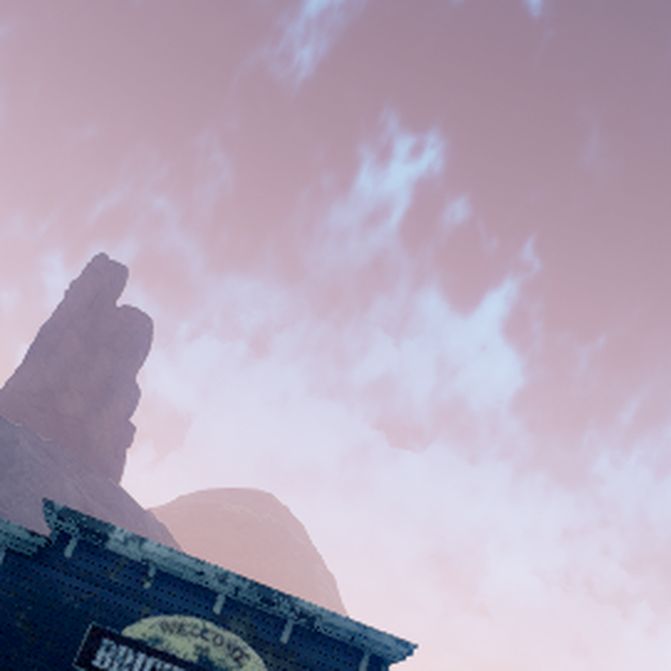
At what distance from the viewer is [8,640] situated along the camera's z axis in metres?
15.8

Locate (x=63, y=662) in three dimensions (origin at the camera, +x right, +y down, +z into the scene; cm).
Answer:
(-594, 712, 1579)

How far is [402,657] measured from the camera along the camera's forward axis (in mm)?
17271

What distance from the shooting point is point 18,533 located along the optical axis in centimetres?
1661

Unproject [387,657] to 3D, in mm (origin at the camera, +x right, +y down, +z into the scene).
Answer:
(1197, 7448, 17286)

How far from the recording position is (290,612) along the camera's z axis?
17196 mm

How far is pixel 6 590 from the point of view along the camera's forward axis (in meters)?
16.2

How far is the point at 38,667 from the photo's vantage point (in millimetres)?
15617

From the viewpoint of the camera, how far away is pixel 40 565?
1667 cm

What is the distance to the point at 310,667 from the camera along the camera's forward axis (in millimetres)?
16895

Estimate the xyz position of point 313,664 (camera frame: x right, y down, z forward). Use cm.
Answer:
(-50, 753, 1694)
